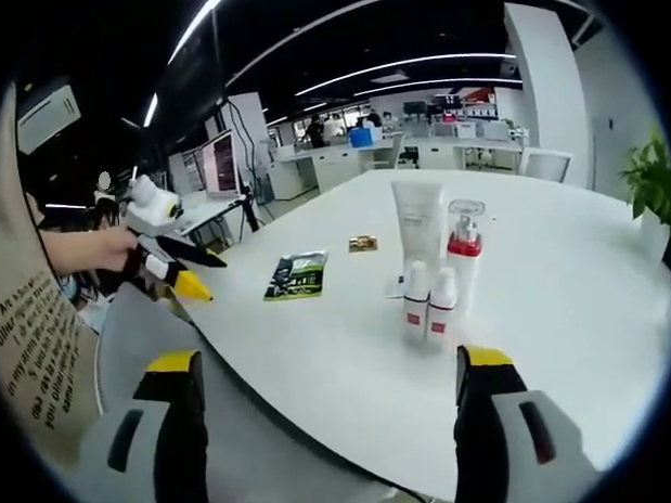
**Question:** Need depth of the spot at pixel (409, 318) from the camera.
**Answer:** The depth is 24.6 centimeters.

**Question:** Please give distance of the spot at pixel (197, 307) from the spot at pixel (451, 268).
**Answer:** Roughly 49.7 centimeters.

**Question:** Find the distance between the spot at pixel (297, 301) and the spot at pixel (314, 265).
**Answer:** Somewhere around 11.7 centimeters.

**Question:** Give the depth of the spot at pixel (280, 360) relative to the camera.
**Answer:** Somewhere near 28.8 centimeters.

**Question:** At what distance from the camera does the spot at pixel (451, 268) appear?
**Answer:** Depth: 20.2 centimeters.

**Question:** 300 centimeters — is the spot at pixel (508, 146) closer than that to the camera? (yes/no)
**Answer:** yes

